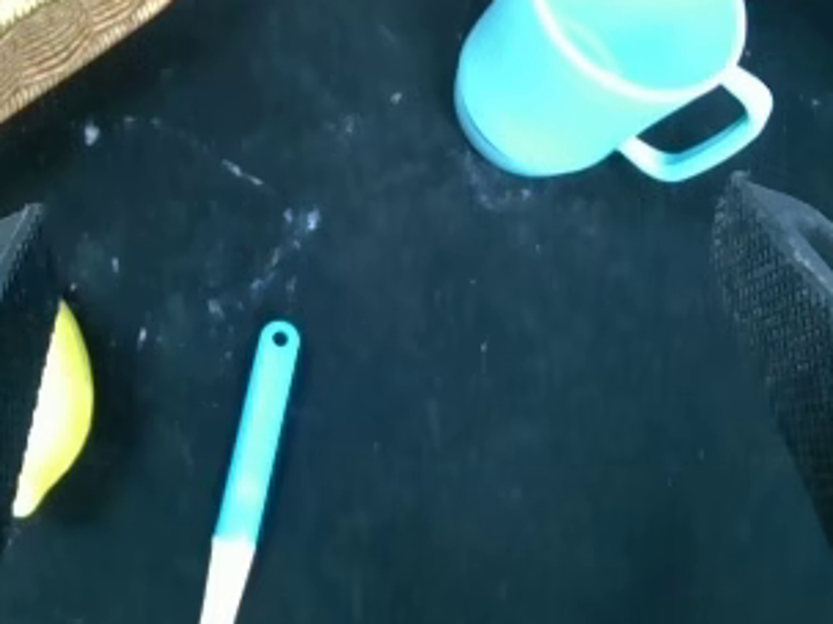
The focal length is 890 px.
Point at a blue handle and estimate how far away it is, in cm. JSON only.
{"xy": [279, 347], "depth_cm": 31.6}
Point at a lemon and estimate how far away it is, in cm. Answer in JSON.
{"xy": [64, 394], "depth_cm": 26.8}
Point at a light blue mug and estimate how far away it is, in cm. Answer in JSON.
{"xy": [608, 37], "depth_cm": 34.8}
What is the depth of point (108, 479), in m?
0.307
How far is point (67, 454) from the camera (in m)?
0.273
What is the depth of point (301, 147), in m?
0.358
